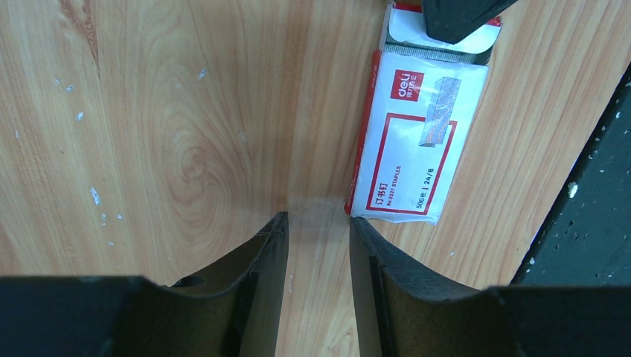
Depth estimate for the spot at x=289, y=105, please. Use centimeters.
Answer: 12.7 centimeters.
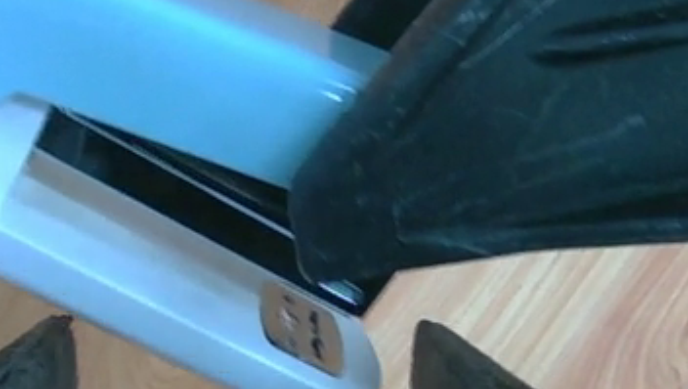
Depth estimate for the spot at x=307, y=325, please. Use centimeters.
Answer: 12.1 centimeters.
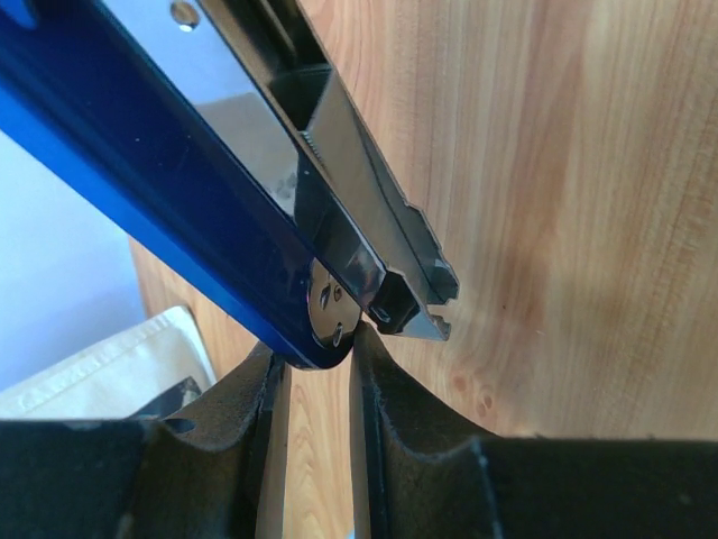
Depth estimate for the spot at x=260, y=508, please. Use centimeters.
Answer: 8.1 centimeters.
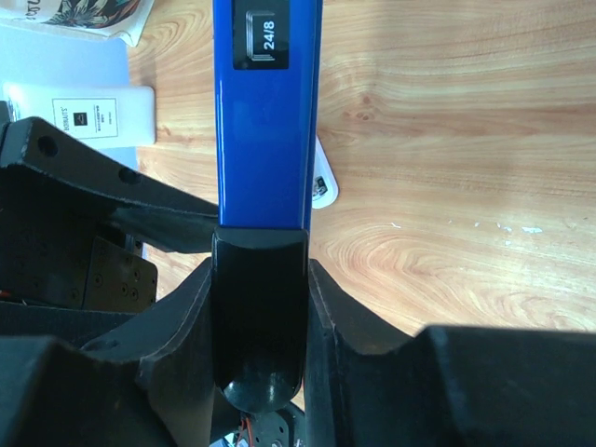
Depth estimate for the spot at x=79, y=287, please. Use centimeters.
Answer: 15.4 centimeters.
